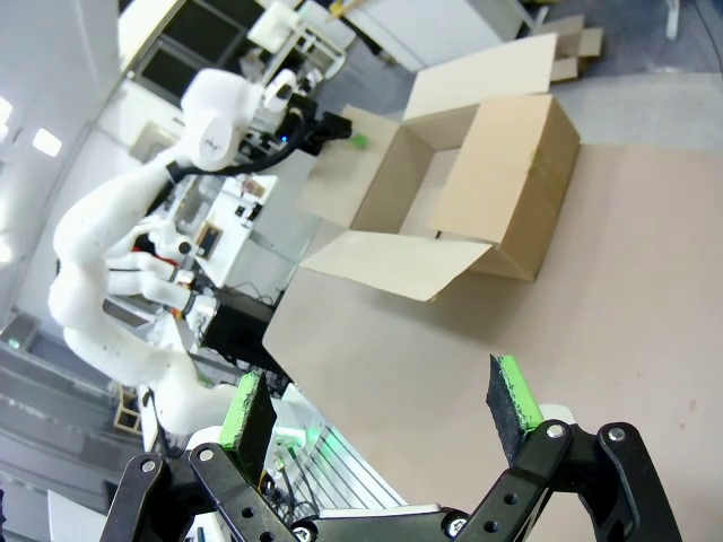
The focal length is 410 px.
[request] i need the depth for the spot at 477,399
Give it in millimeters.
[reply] About 527 mm
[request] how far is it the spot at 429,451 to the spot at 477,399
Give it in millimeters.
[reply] About 104 mm
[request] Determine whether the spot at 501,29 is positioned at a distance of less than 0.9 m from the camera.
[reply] No
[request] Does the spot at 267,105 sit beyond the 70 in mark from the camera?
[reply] No
